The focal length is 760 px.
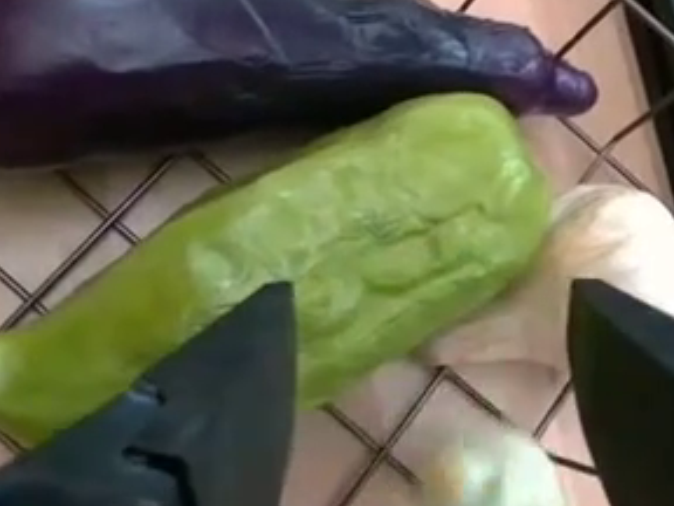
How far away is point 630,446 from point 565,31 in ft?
0.578

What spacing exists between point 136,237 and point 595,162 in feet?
0.433

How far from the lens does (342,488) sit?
188 mm

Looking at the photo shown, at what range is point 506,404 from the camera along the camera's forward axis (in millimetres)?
202

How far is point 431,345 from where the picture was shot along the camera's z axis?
0.189m

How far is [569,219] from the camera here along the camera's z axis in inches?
6.83

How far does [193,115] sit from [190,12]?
0.023 m

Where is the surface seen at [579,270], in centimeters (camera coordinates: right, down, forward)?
(5.3, 0.4, 16.8)

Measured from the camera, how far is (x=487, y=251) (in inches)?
6.37

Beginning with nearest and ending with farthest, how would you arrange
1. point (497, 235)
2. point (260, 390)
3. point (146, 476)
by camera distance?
point (146, 476), point (260, 390), point (497, 235)

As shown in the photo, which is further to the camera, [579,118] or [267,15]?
[579,118]

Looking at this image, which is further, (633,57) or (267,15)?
(633,57)

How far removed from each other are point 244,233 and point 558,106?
9.8 cm

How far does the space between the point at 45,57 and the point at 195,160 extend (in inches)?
1.98

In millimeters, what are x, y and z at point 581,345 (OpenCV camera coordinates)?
(32, 12, 100)

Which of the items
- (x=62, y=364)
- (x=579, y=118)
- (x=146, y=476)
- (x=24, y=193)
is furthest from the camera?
(x=579, y=118)

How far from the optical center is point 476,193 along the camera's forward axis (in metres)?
0.163

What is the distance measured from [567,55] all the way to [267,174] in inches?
4.82

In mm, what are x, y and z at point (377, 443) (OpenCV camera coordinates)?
(10, 47, 193)

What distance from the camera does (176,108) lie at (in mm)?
166

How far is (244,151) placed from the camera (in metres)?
0.199

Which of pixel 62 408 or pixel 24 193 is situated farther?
pixel 24 193

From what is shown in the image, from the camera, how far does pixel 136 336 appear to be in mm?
144
